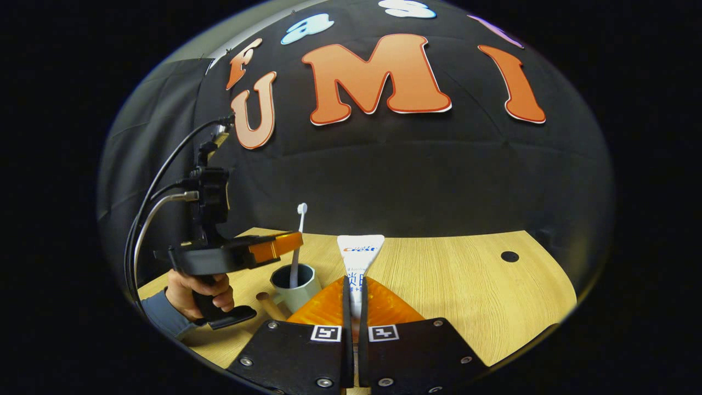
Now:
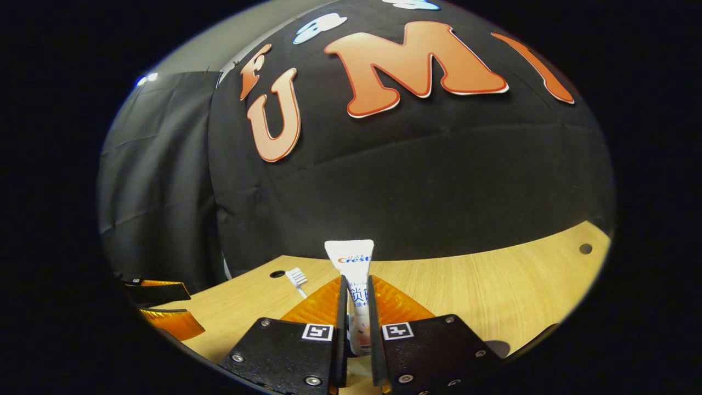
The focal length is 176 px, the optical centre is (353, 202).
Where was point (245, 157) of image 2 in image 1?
[226, 141]
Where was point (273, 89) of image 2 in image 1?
[255, 87]
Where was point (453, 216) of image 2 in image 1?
[382, 205]
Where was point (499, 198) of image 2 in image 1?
[421, 197]
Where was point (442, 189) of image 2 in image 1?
[374, 185]
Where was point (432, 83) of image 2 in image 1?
[380, 102]
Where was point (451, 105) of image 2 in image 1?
[392, 121]
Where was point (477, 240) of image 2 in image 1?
[403, 226]
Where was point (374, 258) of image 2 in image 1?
[324, 231]
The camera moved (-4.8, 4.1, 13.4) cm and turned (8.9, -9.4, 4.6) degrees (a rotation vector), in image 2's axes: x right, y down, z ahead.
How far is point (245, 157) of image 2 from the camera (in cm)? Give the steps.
Match in image 1: (226, 141)
Lens distortion: too large to triangulate
Depth by eye: about 58.1 cm
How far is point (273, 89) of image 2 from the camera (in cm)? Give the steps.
Match in image 1: (255, 87)
Lens distortion: too large to triangulate
Depth by eye: about 41.8 cm
